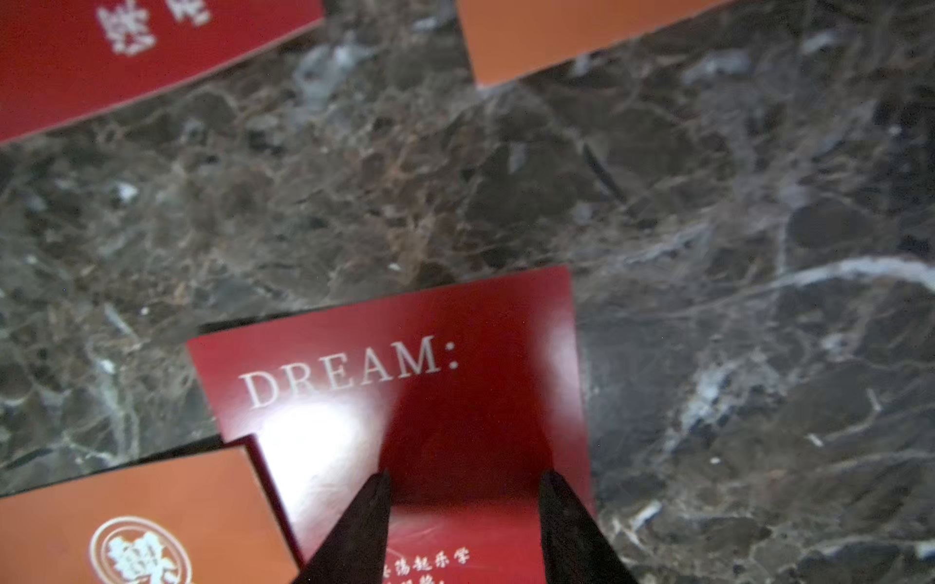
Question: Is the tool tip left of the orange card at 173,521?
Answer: No.

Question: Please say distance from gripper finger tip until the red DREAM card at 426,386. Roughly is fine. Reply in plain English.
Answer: Measured from the fingertips, the red DREAM card at 426,386 is 31 mm away.

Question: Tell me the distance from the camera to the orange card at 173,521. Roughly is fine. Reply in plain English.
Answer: The orange card at 173,521 sits 97 mm from the camera.

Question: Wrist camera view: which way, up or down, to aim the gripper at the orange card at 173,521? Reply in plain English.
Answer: In the camera picture, the jaws need to travel toward the orange card at 173,521 by going down.

